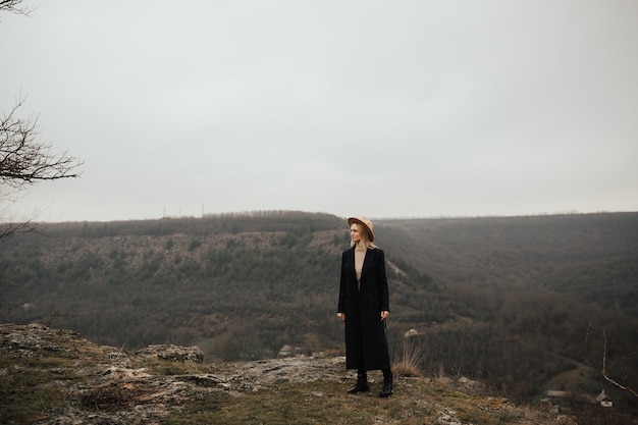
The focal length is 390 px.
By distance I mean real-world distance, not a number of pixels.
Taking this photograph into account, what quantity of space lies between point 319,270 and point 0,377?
35828mm

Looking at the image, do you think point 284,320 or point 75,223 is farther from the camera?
point 75,223

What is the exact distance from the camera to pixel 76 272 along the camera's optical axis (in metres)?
42.2

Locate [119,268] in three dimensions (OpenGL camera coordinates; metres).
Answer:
(-22.49, -6.33, -43.53)

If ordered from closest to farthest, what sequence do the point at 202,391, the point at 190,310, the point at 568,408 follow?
the point at 202,391
the point at 568,408
the point at 190,310

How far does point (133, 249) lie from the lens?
47.4m

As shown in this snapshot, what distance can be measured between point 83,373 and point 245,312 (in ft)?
89.9

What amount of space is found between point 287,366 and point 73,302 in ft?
121

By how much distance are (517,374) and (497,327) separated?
32.3ft

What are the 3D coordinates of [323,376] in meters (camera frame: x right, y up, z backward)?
(0.07, -2.54, -5.97)

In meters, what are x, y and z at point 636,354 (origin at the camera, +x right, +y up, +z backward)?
(19.10, -8.52, -23.20)

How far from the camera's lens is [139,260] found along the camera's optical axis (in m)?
44.9

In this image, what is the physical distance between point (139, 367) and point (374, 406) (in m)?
3.49

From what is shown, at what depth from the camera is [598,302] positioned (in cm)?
3825

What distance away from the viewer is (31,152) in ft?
15.3

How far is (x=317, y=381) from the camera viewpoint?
5699 mm

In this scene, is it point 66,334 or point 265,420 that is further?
point 66,334

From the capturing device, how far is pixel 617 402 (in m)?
16.3

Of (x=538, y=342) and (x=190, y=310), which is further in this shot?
(x=190, y=310)

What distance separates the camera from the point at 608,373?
820 inches

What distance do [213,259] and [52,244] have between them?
22428 mm

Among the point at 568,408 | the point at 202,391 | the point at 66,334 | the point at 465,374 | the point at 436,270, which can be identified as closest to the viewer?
the point at 202,391

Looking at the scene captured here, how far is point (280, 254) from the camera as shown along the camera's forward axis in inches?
1710
